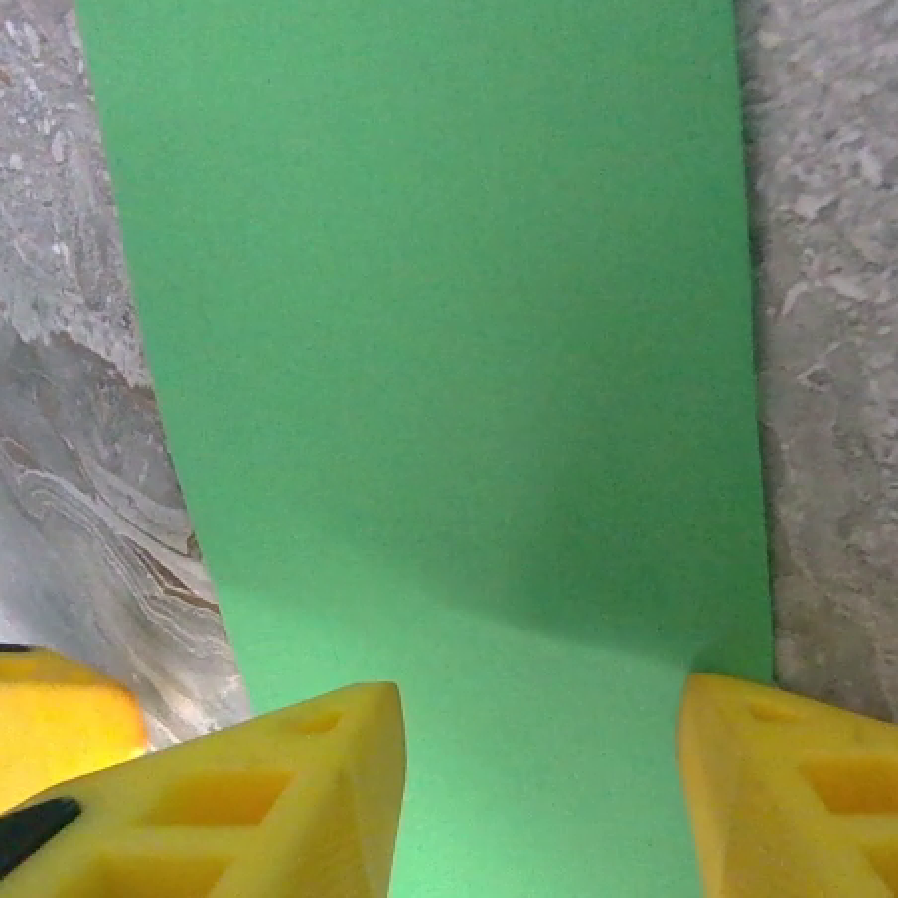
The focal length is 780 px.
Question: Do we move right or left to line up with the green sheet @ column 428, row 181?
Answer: left

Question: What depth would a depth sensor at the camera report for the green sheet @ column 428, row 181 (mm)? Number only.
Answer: 92

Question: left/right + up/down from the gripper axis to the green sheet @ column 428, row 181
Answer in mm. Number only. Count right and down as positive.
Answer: [-14, -58]

